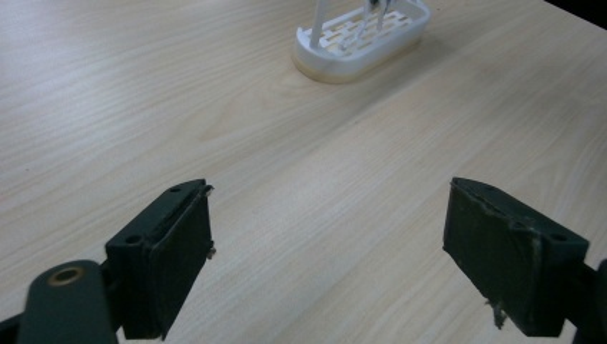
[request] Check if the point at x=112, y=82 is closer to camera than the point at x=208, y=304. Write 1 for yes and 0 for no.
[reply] 0
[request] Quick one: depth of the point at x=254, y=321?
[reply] Around 15.8 cm.
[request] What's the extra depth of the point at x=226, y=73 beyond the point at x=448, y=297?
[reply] Around 8.8 cm.
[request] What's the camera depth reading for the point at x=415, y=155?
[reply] Around 23.8 cm.
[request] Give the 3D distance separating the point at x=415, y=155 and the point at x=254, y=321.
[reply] Around 16.4 cm.
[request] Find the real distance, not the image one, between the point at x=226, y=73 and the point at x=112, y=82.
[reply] Around 8.9 cm.
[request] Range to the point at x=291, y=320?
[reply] Around 16.0 cm.
